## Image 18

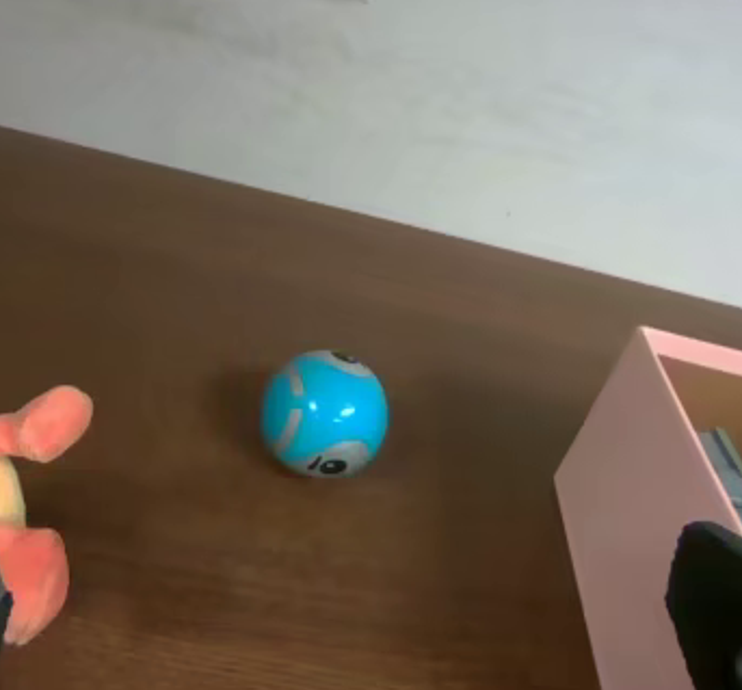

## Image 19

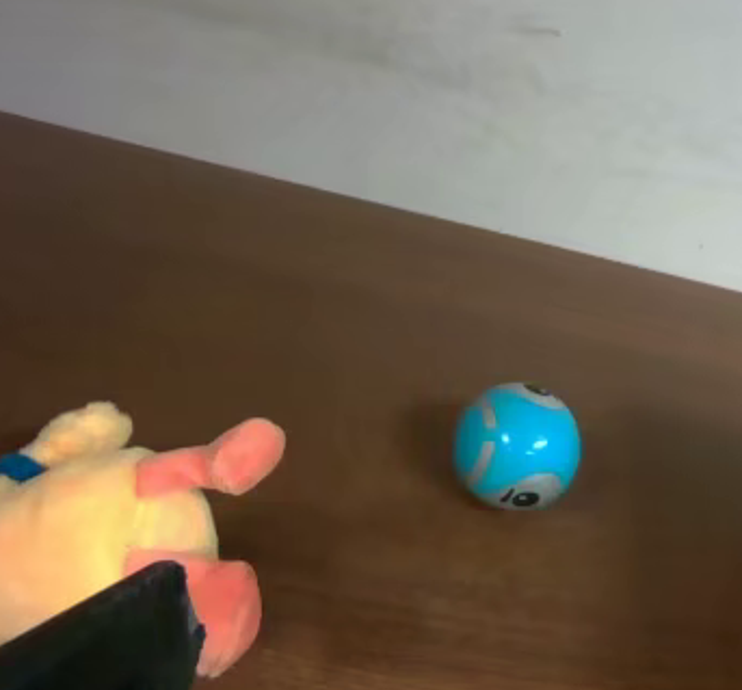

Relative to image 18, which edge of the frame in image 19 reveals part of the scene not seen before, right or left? left
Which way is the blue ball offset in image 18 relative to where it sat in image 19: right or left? left
